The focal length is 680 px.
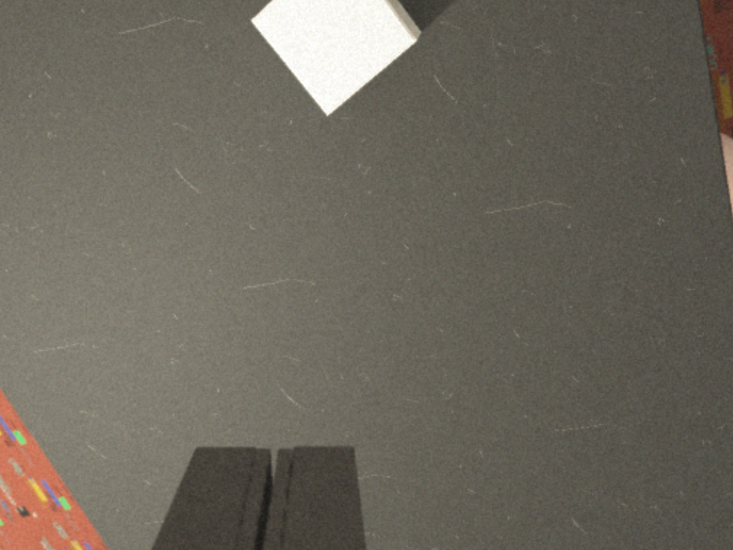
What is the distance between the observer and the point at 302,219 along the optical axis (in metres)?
0.430

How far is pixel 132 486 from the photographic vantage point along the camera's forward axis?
53.5cm

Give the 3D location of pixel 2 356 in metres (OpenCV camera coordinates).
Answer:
(-0.268, 0.060, 0.498)

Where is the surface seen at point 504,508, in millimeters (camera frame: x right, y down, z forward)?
(105, 177, 504)

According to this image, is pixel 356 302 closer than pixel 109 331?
Yes

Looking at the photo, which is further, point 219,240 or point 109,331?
point 109,331

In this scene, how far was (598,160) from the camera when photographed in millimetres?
395

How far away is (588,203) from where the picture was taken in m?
0.406

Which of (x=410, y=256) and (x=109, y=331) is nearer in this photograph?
(x=410, y=256)

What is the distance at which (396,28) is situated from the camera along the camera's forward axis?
0.326 m

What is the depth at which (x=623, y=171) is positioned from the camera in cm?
39.6

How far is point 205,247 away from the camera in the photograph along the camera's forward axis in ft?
1.461

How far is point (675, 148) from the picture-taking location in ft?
1.272

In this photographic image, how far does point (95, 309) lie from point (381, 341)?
0.201 meters

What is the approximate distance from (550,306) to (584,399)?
7.6cm

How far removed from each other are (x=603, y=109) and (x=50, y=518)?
1.817 m

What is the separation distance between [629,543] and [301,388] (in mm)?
277
